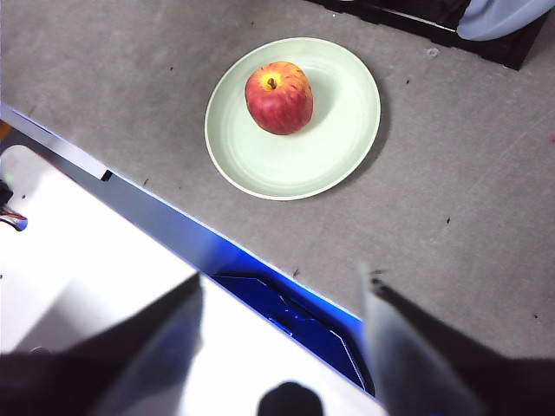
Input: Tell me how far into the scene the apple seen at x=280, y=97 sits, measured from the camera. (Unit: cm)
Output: 39.3
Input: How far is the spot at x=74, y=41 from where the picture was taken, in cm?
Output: 57.0
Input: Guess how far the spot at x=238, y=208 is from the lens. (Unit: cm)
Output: 44.5
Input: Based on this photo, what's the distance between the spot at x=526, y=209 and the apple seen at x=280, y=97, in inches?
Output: 10.4
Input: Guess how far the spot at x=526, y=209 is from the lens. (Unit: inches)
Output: 14.9
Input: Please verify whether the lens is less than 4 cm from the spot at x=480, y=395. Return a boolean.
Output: false
